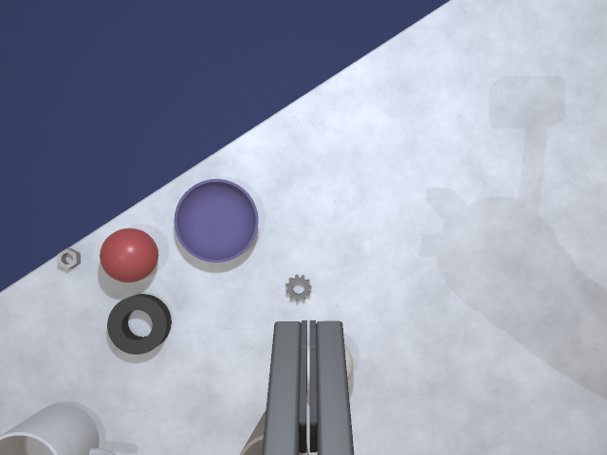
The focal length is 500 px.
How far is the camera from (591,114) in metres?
0.553

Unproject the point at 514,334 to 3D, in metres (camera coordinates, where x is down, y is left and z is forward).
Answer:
(0.120, -0.238, 0.550)

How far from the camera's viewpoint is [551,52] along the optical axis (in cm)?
55.5

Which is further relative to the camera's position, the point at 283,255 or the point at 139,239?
the point at 283,255

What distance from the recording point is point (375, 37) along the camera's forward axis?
1.293 meters

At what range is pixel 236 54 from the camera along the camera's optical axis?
4.262ft

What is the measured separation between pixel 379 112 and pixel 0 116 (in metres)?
1.142

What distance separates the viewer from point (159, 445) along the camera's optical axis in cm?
55.7

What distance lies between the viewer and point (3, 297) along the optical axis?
0.563m

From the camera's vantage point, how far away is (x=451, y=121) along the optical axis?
556mm

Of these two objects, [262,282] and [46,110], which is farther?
[46,110]

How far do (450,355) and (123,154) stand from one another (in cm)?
102.7

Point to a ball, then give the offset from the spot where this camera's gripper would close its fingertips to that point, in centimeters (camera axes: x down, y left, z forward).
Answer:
[129,255], offset (-0.5, 17.3, 35.0)

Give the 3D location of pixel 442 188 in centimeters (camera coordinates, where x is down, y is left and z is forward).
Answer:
(-4.4, -15.6, 55.5)

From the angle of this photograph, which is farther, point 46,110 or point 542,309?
point 46,110

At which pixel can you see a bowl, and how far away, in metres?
[216,220], 0.556 metres

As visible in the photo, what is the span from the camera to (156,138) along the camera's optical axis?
1299 millimetres

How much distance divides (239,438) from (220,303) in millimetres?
149

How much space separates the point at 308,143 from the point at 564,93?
0.298m

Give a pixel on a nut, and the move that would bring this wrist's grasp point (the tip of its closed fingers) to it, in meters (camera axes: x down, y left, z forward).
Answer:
(63, 259), offset (0.002, 0.260, 0.401)

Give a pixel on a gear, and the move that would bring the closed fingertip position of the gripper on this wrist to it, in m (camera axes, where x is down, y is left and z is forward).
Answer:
(293, 293), offset (0.039, 0.012, 0.393)
